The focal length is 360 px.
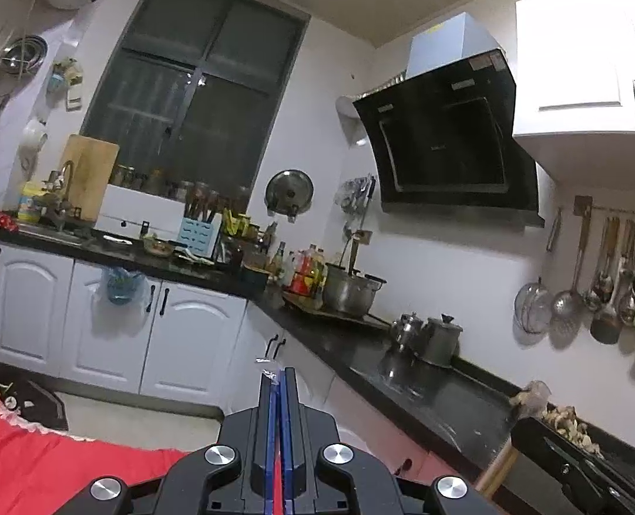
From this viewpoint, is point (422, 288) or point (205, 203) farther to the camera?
point (205, 203)

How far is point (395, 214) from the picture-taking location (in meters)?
1.824

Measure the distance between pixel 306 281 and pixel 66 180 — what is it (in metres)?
1.389

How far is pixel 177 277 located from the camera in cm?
151.3

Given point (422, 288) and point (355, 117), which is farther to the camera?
point (355, 117)

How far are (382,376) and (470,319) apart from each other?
0.570 metres

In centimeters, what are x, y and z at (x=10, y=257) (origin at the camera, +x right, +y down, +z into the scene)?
(-131.2, -4.3, 115.0)

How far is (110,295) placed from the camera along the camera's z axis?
1.330m

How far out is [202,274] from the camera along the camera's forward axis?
161.6cm

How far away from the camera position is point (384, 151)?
65.68 inches

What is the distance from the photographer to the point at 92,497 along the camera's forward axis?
51mm

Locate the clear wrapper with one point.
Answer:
(265, 366)

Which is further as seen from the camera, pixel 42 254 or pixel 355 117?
pixel 355 117

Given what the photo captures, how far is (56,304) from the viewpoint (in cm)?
127.3

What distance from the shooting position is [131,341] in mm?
1448

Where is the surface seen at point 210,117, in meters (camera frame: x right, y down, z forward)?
(-0.659, -0.920, 2.147)

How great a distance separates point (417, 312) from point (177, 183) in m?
1.542

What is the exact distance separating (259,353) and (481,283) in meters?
0.914
